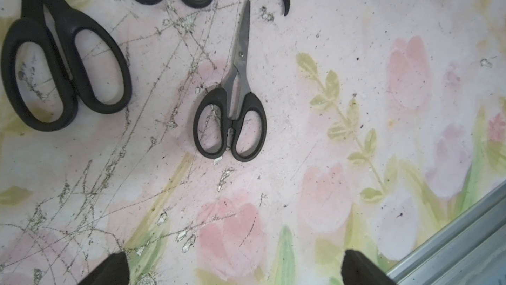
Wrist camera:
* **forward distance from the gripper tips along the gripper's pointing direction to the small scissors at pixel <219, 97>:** 4.3in
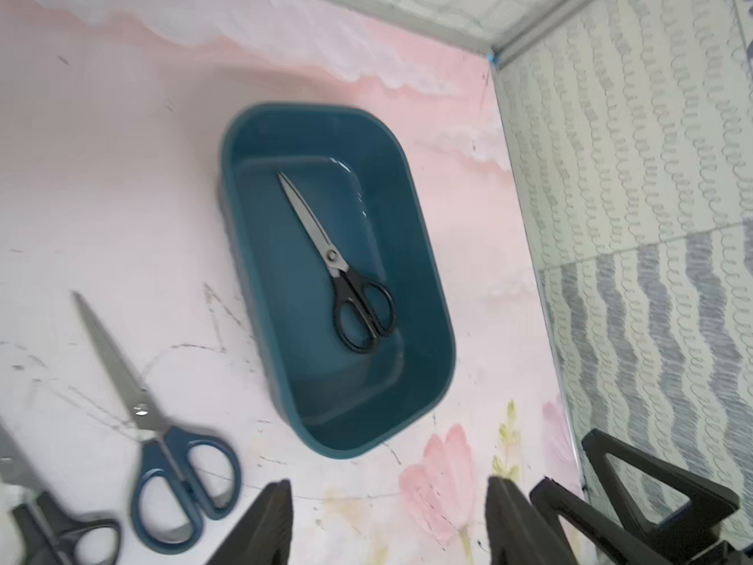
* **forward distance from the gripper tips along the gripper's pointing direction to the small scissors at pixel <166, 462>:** 4.5in
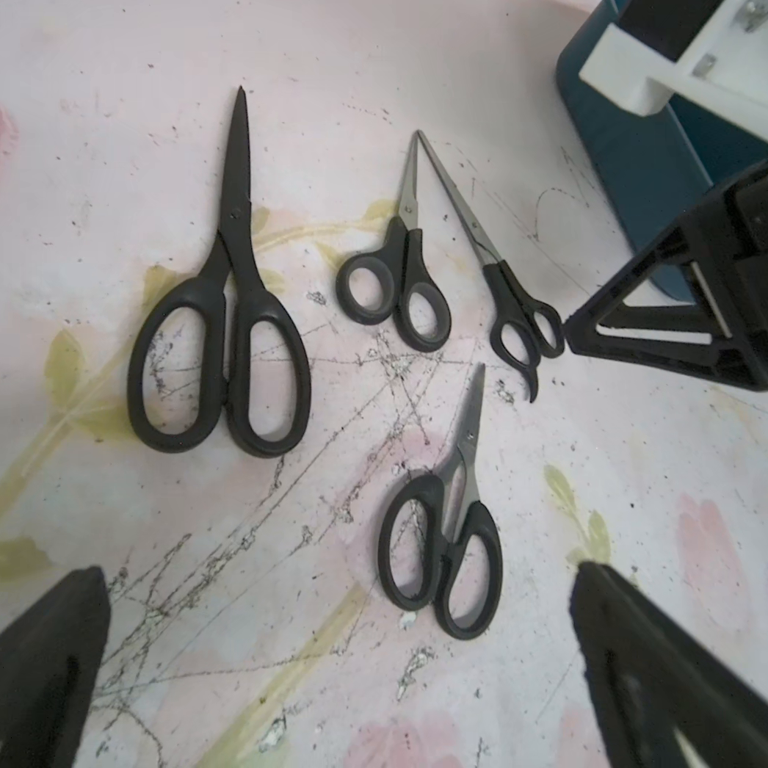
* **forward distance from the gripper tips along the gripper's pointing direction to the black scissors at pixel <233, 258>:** 5.5in
